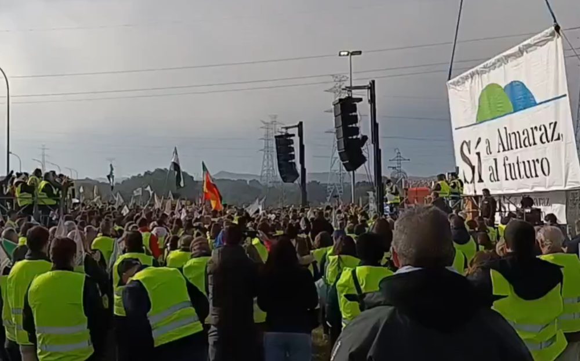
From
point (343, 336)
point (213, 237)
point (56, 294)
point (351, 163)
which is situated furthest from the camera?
point (351, 163)

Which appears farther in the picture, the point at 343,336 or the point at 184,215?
the point at 184,215

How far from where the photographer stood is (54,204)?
1973 centimetres

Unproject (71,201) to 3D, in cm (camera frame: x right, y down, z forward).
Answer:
(-681, 66, 2314)

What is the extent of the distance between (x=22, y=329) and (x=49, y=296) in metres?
1.00

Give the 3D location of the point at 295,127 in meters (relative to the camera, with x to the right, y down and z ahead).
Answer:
(0.24, -2.32, 32.47)

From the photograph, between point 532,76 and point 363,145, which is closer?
point 532,76

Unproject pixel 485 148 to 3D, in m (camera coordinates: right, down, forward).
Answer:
(4.68, -0.76, 17.78)

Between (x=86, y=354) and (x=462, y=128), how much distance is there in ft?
48.1

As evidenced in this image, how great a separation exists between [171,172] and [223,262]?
23314mm

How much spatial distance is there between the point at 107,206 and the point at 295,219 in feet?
36.1

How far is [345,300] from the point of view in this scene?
6.59 meters

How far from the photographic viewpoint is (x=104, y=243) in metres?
10.9

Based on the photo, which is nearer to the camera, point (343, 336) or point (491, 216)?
point (343, 336)

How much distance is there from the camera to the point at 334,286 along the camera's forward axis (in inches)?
312

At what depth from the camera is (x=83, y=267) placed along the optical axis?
7875 millimetres

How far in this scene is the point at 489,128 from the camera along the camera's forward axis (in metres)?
17.5

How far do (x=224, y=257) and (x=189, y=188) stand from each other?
44.4 meters

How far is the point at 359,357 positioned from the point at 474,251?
679 centimetres

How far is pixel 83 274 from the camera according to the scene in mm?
6293

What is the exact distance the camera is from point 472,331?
2.71 m

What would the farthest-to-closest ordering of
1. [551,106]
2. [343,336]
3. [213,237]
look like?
[551,106]
[213,237]
[343,336]

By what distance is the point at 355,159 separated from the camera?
1959cm
